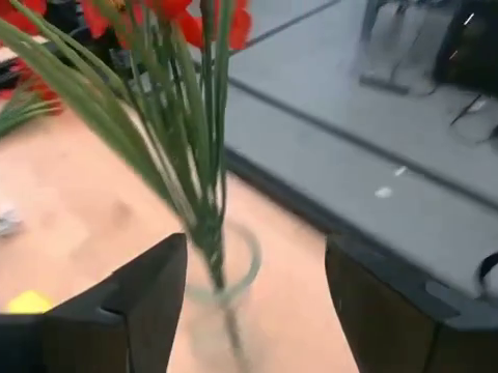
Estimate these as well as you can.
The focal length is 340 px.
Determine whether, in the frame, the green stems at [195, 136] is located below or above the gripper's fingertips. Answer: The green stems at [195, 136] appears above the gripper's fingertips in the frame.
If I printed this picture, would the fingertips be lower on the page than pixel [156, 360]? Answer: No.
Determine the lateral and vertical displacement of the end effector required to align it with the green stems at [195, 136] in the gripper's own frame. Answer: Move 2.2 centimetres left and 2.9 centimetres up.
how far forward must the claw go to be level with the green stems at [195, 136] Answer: About 3.2 centimetres.
